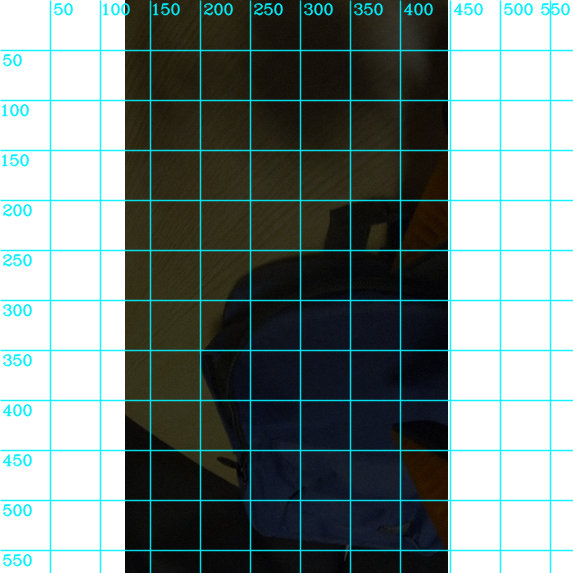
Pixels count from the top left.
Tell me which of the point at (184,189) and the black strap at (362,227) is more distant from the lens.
The point at (184,189).
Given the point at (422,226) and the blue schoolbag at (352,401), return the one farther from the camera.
The blue schoolbag at (352,401).
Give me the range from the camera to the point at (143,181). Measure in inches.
8.2 inches.
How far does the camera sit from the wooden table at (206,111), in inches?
6.6 inches.
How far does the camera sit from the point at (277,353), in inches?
7.0 inches.
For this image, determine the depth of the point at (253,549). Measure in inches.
21.7 inches.
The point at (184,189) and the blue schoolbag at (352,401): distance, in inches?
7.8 inches.
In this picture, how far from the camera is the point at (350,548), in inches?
21.5 inches.
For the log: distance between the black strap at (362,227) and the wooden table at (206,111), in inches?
5.1 inches.
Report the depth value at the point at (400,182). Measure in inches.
6.5 inches.
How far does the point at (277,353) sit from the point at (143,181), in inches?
6.8 inches.
